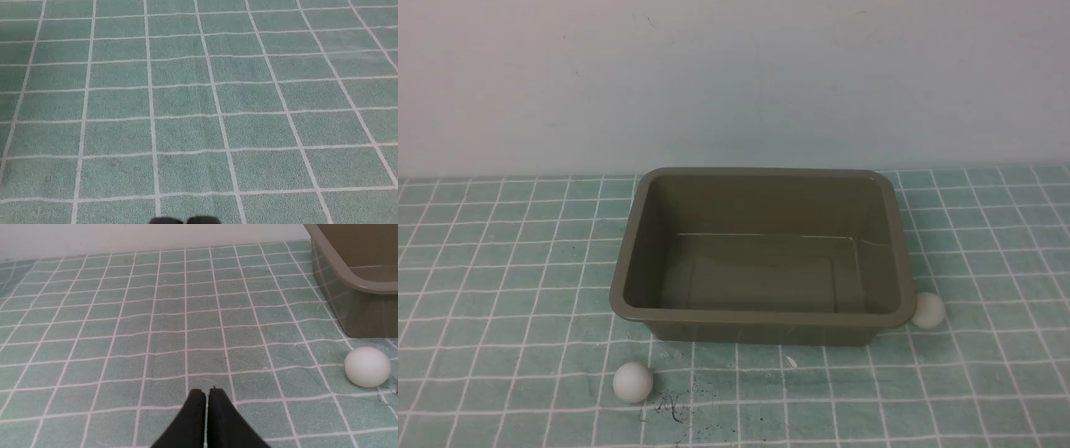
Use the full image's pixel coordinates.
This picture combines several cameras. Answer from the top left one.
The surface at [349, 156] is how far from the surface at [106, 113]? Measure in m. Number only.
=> 0.169
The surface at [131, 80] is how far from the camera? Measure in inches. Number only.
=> 18.1
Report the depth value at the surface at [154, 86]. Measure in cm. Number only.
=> 45.6
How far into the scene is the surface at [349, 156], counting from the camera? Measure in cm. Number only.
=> 39.2
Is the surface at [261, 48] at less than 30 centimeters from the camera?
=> no
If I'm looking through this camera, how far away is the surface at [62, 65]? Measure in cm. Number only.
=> 47.9
